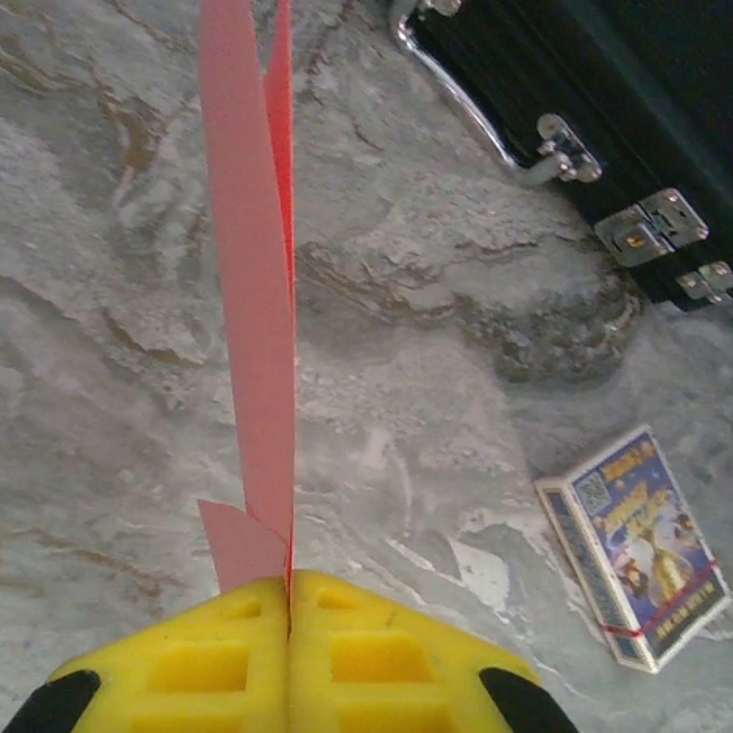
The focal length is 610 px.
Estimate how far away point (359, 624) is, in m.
0.07
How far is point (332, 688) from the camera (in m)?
0.06
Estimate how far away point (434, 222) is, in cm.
27.4
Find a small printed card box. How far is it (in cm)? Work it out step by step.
Location: (638, 549)
Endpoints: (590, 455), (682, 644)
Apparent size = sqrt((682 - 590)**2 + (644 - 455)**2) = 210 px
True size ~ 8.9 cm
Distance from the camera = focal length * true size / apparent size = 610 * 8.9 / 210 = 25.9 cm
